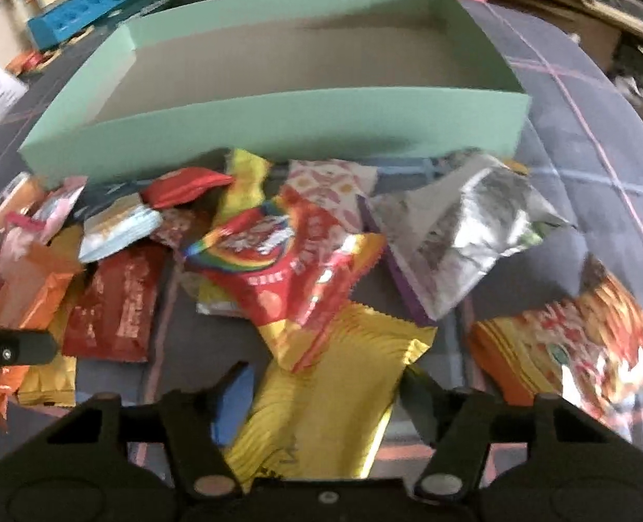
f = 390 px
(1) Distance of the orange-red bag at pixel (x=571, y=341) from the lens, in cm? Digits only.
Solution: 13.8
(2) I wonder if the empty mint-green box at pixel (x=259, y=112) is further away from the camera than the silver bag at pixel (x=462, y=226). Return a boolean.
Solution: true
(3) How far does the yellow packet at pixel (x=338, y=393) lie from the point of view of this shot, in cm? Digits only.
Solution: 13.9
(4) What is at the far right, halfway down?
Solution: An orange and red snack packet
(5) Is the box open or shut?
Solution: The box is open at the top.
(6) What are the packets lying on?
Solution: They are lying on a dark grey-blue plaid cloth.
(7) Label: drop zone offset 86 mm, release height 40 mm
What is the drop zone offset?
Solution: The drop zone offset is 86 mm.
